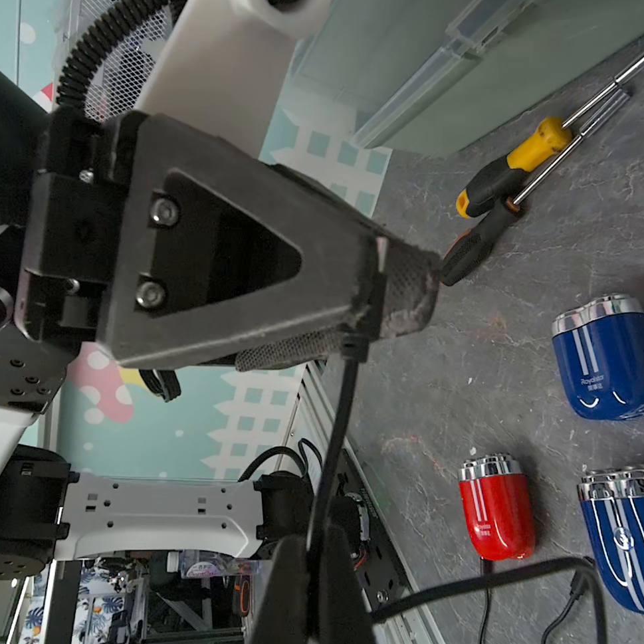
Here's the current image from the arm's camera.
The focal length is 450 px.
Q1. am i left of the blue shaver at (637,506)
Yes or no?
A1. Yes.

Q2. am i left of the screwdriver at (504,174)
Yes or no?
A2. Yes.

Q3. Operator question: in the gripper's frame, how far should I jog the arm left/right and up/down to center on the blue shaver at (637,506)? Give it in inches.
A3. Right 7.0 in; down 4.1 in.

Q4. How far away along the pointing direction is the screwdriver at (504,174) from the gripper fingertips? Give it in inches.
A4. 13.1 in.

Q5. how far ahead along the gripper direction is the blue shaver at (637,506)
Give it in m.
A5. 0.114 m.

